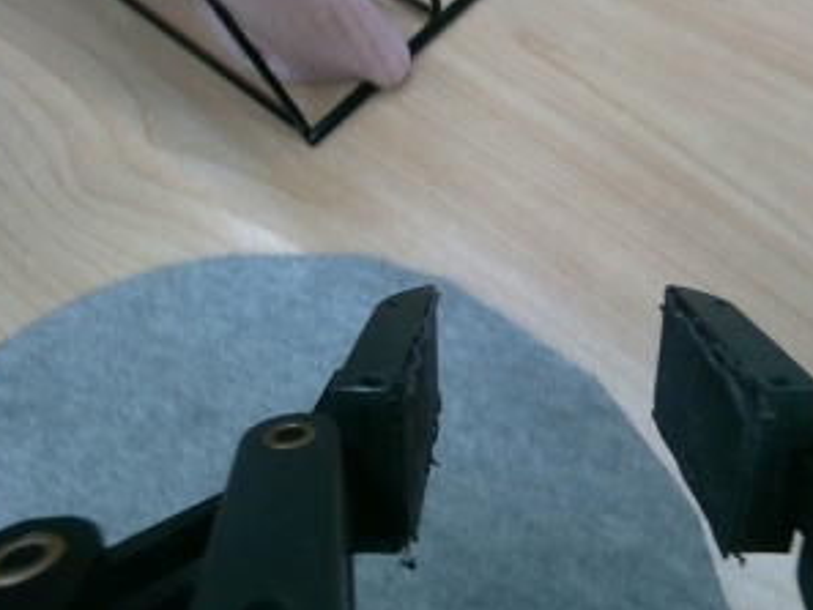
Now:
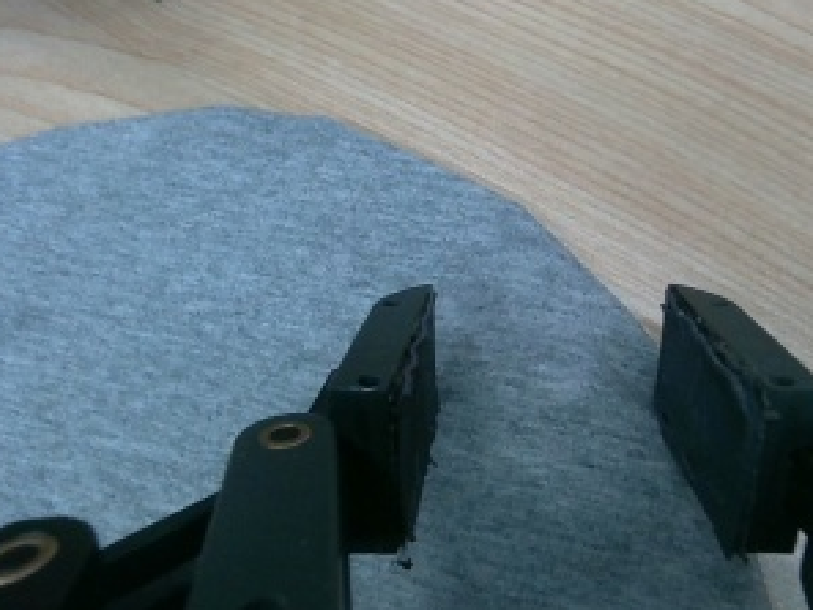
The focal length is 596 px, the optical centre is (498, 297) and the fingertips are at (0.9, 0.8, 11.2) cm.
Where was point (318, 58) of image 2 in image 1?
[442, 221]
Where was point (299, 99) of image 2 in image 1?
[424, 256]
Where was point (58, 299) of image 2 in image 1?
[226, 403]
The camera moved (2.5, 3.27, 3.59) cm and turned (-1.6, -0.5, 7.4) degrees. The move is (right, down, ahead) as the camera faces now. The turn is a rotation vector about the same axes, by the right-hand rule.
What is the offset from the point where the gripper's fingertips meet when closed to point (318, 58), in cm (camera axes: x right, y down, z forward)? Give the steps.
Match in image 1: (442, 221)
Lens distortion: small
Corrected for the turn = (442, 221) rotated by (1.6, 0.5, -7.4) degrees = (437, 212)
Disparity in y = 212 - 58 = 154 px
Pixels from centre = 212 - 297 = -85 px
Depth = (focal length × move down - pixels from centre × move ahead) / disparity = (596 × 3.27 - (-85) × 3.59) / 154 = (1948.92 - (-305.15)) / 154 = 2254.07 / 154 = 14.6 cm
Right of the camera = (x - centre x) × depth / focal length = (318 - 498) × 14.6 / 596 = -4.4 cm
Down from the camera = (y - centre y) × depth / focal length = (58 - 297) × 14.6 / 596 = -5.9 cm
From the fingertips = (right, down, depth) - fingertips = (-4.4, -5.9, 14.6) - (0.9, 0.8, 11.2) = (-5.3, -6.7, 3.4) cm
Between the fingers? no
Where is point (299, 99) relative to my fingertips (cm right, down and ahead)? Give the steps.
Match in image 1: (424, 256)
Lens distortion: small
Corrected for the turn = (424, 256) rotated by (1.6, 0.5, -7.4) degrees = (423, 249)
Disparity in y = 249 - 99 = 150 px
Pixels from centre = 249 - 297 = -48 px
Depth = (focal length × move down - pixels from centre × move ahead) / disparity = (596 × 3.27 - (-48) × 3.59) / 150 = (1948.92 - (-172.32)) / 150 = 2121.24 / 150 = 14.1 cm
Right of the camera = (x - centre x) × depth / focal length = (299 - 498) × 14.1 / 596 = -4.7 cm
Down from the camera = (y - centre y) × depth / focal length = (99 - 297) × 14.1 / 596 = -4.7 cm
From the fingertips = (right, down, depth) - fingertips = (-4.7, -4.7, 14.1) - (0.9, 0.8, 11.2) = (-5.6, -5.5, 2.9) cm
Between the fingers? no
